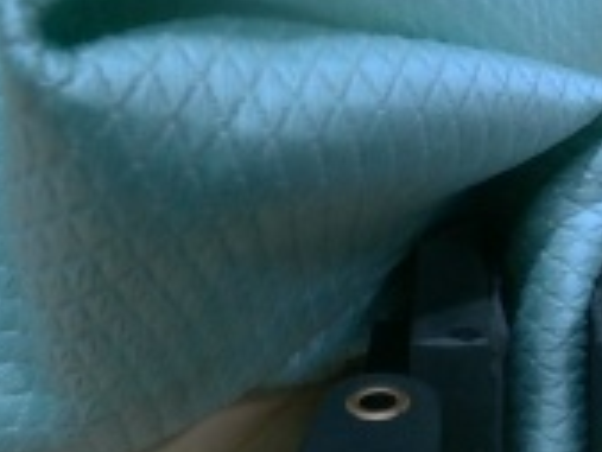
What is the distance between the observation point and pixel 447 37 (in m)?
0.076

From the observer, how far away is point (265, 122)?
6.5 cm

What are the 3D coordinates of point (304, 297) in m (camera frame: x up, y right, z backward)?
(-0.008, 0.001, -0.086)

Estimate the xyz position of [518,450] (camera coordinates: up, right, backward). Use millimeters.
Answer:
(-23, 22, -76)

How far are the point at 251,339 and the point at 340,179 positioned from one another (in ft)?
0.080

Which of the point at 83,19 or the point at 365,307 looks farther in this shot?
the point at 365,307

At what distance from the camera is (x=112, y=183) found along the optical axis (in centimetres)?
6.6

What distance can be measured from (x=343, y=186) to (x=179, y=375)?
0.091 feet

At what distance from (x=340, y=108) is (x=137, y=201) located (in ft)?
0.061

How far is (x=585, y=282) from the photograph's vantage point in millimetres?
79

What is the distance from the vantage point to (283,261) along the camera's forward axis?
79 mm

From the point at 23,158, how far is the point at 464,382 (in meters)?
0.042

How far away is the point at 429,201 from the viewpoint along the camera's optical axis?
8.1 centimetres

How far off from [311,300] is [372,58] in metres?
0.030

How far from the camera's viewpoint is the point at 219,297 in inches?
3.11

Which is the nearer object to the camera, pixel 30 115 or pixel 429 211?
pixel 30 115

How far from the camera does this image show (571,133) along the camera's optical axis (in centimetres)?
7.9

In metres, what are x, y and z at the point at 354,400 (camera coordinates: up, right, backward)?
(-0.015, 0.005, -0.068)

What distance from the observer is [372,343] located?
86 millimetres

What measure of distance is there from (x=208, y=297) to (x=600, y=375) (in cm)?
3.9
